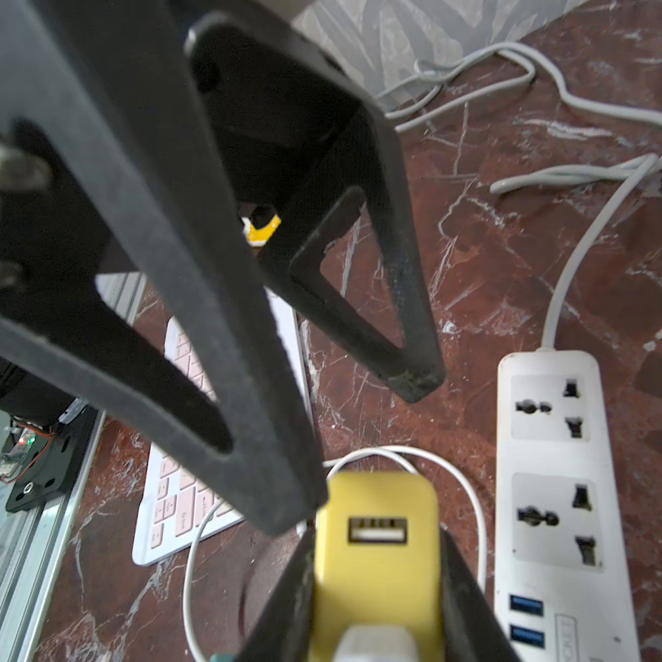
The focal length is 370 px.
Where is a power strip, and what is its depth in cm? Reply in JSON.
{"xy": [564, 594], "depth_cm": 14.5}
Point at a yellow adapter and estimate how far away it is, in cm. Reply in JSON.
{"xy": [377, 520], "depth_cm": 7.8}
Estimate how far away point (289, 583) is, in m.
0.074
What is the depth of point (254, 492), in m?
0.060
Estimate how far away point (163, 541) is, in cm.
26.2
